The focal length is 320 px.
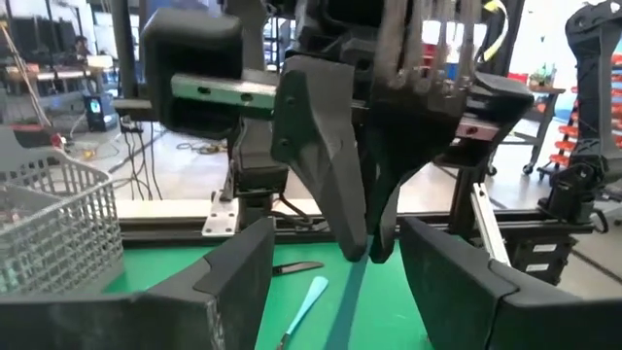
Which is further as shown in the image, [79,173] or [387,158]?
[79,173]

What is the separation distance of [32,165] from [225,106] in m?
0.352

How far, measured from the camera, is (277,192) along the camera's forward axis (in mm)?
505

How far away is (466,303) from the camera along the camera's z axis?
0.230ft

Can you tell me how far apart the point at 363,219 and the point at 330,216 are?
17 millimetres

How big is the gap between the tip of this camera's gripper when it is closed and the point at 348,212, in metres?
0.010

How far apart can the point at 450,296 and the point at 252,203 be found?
43.6cm

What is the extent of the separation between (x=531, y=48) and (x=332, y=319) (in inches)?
171.19

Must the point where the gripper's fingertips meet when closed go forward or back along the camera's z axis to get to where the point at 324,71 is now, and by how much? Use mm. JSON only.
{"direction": "forward", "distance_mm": 24}

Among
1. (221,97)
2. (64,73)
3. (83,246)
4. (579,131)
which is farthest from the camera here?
(64,73)

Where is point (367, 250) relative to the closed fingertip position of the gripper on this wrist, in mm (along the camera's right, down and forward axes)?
(10, 8, 8)

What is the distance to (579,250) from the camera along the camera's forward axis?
1.947 meters

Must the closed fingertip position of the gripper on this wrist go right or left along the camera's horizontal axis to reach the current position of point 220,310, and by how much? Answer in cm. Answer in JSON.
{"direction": "left", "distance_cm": 2.7}

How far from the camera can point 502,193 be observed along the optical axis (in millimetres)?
2768

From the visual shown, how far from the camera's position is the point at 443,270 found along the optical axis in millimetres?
79

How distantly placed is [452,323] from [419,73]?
3.23 inches

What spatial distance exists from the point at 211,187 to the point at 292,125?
280.9 centimetres

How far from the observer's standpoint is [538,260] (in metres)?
0.592

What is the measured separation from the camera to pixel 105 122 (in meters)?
4.210

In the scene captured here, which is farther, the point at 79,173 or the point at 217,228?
the point at 217,228

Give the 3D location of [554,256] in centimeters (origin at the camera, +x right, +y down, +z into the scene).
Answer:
(45.9, 14.8, 59.3)

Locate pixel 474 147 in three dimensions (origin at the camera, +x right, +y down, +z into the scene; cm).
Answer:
(9.6, -1.8, 18.7)

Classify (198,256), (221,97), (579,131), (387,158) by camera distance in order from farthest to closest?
1. (579,131)
2. (198,256)
3. (221,97)
4. (387,158)

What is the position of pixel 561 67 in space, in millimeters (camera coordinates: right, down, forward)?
(2687, -1201, 3379)

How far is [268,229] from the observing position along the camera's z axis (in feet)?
0.307

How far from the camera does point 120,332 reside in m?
0.035
